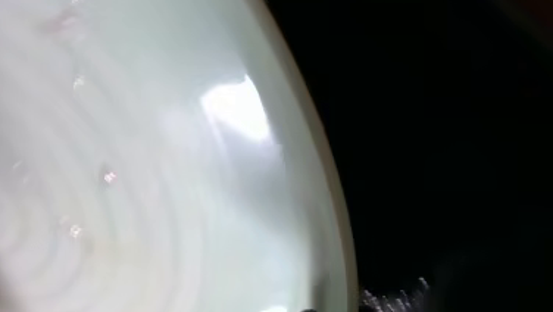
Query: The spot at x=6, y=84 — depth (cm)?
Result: 11.3 cm
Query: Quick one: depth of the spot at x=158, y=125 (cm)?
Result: 10.4 cm
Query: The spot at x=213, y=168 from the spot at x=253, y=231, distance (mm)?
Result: 16 mm
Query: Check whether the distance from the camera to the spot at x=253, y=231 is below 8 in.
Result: yep
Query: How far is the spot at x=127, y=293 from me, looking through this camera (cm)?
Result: 11.7 cm
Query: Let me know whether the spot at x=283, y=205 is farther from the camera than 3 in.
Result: yep
